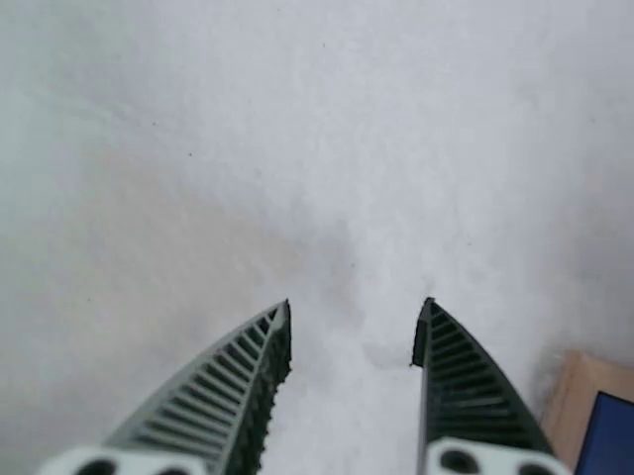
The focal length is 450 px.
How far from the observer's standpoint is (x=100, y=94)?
0.151m

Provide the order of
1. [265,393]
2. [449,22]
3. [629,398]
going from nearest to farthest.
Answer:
[265,393]
[629,398]
[449,22]

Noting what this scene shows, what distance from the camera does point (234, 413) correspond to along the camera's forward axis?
3.65 inches

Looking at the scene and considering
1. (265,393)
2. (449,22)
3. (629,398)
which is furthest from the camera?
(449,22)

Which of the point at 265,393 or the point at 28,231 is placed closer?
the point at 265,393

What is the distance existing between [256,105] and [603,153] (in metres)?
0.117

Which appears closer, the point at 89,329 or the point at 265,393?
the point at 265,393

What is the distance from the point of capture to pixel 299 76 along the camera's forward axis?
0.152 m

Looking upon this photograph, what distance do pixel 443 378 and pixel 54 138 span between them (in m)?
0.140

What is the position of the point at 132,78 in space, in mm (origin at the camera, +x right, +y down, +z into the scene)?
(-58, -51, 151)

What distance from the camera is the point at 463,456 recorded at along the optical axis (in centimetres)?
7.1

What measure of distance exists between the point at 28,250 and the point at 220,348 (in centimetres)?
8.4

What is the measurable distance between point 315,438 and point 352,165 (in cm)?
8.9

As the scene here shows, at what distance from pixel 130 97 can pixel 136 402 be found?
0.328ft

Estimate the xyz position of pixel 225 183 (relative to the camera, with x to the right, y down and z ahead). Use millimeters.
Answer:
(-27, -16, 149)

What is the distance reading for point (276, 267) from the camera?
0.148m

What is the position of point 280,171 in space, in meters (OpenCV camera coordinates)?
(-0.009, -0.020, 0.150)

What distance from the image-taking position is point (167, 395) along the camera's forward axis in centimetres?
9.3

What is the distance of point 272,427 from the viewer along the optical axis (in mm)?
144

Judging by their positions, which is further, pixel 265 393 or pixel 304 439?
pixel 304 439

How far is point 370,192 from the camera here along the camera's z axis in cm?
14.9

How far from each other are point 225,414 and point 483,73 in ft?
0.434

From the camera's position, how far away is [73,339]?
0.480ft
